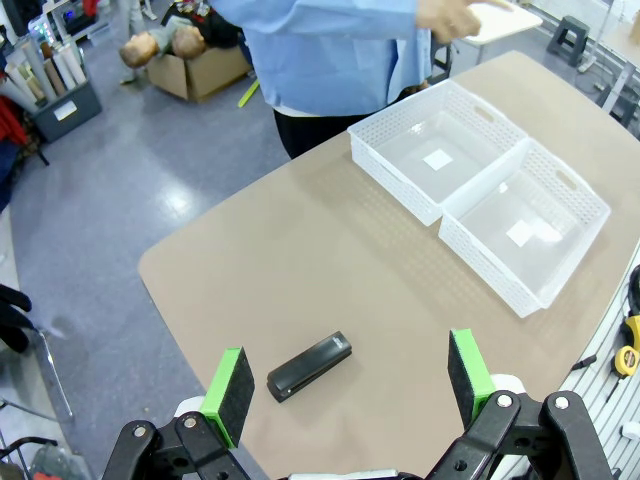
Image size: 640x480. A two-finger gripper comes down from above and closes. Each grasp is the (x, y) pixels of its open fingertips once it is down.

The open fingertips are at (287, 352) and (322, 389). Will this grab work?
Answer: Yes

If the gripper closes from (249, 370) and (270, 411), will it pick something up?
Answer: No

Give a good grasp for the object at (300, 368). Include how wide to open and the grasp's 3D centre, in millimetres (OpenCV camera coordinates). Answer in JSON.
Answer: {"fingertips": [[297, 351], [321, 383]], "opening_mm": 53, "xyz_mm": [-16, 158, 452]}

